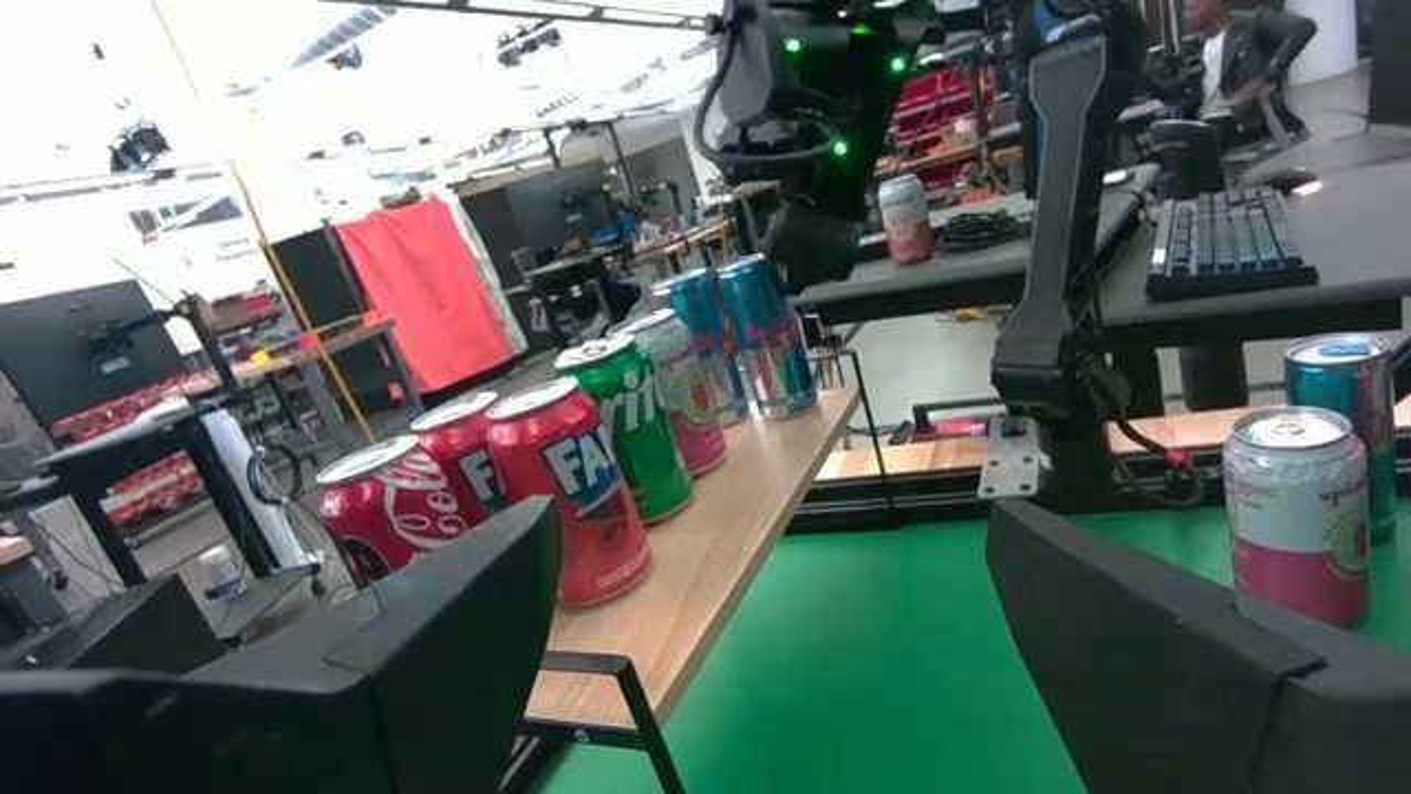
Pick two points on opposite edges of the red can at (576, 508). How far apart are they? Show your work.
Physical size ≈ 12.7 cm
Edges: (527, 389), (612, 597)
Apparent size = √((612 − 527)² + (597 − 389)²) = 225 px
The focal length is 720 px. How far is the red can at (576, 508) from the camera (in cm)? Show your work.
Distance from the camera = focal length × physical size / apparent size = 720 × 12.7 / 225 = 40.6 cm
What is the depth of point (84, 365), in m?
2.51
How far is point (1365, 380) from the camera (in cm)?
43.9
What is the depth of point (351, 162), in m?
4.88
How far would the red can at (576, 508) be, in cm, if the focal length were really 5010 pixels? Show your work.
Distance from the camera = focal length × physical size / apparent size = 5010 × 12.7 / 225 = 282.8 cm
